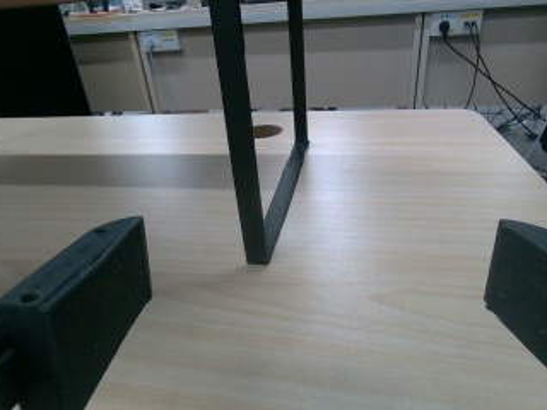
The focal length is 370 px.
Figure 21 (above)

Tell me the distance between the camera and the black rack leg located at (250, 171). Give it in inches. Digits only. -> 9
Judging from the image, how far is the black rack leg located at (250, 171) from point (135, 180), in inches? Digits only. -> 9
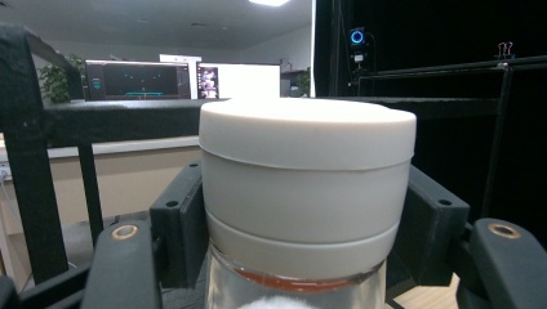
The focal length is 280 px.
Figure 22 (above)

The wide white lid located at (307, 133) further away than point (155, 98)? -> no
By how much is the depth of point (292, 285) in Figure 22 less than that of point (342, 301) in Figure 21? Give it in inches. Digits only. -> 6
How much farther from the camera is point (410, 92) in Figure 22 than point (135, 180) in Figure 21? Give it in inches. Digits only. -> 29
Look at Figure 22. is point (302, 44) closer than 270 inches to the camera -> yes
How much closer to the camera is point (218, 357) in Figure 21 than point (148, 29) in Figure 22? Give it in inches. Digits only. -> 167
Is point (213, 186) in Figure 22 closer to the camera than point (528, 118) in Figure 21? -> yes
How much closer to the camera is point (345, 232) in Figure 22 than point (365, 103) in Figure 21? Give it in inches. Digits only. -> 58
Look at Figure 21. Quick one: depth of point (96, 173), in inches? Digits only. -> 17
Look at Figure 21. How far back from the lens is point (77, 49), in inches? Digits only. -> 66
